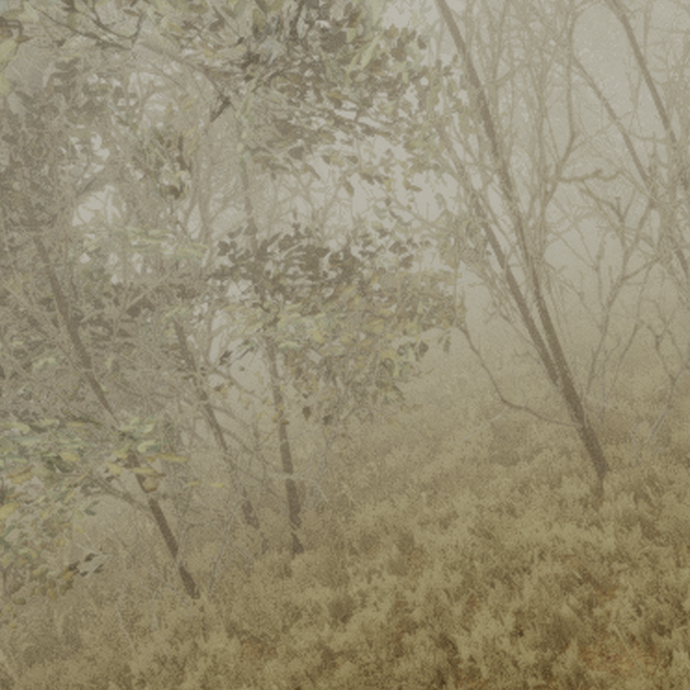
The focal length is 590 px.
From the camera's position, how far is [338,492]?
26.9ft

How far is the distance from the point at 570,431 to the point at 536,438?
47 cm

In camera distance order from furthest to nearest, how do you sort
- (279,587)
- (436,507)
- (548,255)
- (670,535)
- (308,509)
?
(548,255) → (308,509) → (436,507) → (279,587) → (670,535)

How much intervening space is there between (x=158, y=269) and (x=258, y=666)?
4.19m

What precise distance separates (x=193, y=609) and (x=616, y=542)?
14.5ft

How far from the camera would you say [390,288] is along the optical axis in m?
8.46

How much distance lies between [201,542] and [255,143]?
598 cm

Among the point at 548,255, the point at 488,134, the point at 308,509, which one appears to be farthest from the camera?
the point at 548,255

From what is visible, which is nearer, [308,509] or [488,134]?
[488,134]

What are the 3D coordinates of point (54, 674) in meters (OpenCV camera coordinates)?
(-2.89, 3.32, 7.25)

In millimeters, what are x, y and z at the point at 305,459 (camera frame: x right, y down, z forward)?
(-561, 1818, 10432)

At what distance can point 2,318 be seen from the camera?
6427 mm

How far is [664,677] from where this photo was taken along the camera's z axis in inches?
164

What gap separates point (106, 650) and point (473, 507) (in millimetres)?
3870

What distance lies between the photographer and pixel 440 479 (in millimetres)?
7945

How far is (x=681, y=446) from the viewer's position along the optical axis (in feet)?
20.8

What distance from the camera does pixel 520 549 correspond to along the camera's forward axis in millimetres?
5663

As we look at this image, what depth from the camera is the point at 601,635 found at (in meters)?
4.97

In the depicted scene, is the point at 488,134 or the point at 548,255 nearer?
the point at 488,134

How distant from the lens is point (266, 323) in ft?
24.7

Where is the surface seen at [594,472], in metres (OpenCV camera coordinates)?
(2.94, 1.47, 6.82)

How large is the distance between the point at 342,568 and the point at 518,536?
254 centimetres

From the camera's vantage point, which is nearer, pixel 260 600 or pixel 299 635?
pixel 299 635
